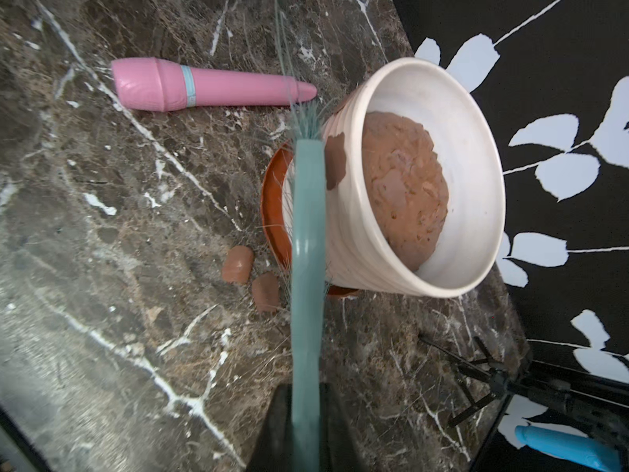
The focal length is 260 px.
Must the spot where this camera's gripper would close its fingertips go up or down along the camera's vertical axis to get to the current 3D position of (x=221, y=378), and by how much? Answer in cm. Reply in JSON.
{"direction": "down", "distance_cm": 9.7}

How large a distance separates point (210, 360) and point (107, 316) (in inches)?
4.31

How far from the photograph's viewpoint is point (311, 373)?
80mm

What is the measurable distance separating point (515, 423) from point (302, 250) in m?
0.797

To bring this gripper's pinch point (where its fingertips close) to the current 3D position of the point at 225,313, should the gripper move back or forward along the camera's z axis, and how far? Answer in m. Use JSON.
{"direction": "forward", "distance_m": 0.206}

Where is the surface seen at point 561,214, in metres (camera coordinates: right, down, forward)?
(0.448, -0.036, 0.503)

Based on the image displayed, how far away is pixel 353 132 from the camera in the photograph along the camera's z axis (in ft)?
0.641

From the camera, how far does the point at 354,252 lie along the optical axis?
223 mm

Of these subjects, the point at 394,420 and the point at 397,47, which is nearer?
the point at 394,420

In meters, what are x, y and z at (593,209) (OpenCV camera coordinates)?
(0.468, -0.041, 0.469)

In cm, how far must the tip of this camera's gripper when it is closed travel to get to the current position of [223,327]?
23.1

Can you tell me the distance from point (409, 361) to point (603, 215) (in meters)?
0.394

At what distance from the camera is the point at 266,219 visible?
321 millimetres

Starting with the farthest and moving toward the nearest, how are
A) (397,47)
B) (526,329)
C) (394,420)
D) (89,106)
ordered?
(526,329), (397,47), (394,420), (89,106)

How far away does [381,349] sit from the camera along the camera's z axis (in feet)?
1.349

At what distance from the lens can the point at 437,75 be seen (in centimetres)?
27.1

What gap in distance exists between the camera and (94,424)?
9.07 inches

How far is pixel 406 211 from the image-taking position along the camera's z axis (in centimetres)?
30.1

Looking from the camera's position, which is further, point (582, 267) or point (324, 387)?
point (582, 267)

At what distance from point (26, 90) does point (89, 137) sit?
0.185ft

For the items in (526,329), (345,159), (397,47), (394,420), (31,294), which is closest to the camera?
(345,159)

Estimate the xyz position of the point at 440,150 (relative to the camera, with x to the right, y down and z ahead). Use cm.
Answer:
(14.8, -9.4, 32.2)

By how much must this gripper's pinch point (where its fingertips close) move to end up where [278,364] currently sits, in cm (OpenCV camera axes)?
(-4.2, 9.7, 23.1)

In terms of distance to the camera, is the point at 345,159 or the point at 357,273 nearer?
the point at 345,159

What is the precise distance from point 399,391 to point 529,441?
0.791 ft

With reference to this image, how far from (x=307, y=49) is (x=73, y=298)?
411mm

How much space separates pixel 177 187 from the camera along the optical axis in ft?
0.945
